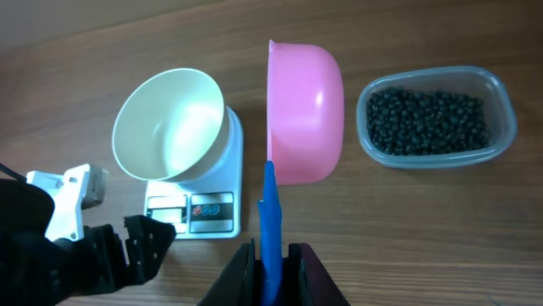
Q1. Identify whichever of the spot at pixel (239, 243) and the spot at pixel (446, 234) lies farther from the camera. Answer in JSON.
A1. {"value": "spot at pixel (239, 243)"}

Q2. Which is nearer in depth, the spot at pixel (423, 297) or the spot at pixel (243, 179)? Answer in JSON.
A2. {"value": "spot at pixel (423, 297)"}

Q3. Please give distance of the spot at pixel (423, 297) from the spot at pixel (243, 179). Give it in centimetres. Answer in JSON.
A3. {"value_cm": 27.4}

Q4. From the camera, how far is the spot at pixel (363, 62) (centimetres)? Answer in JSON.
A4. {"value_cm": 47.2}

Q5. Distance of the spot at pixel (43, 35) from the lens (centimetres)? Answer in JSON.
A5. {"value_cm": 72.6}

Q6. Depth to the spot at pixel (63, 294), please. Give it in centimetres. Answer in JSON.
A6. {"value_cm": 26.9}

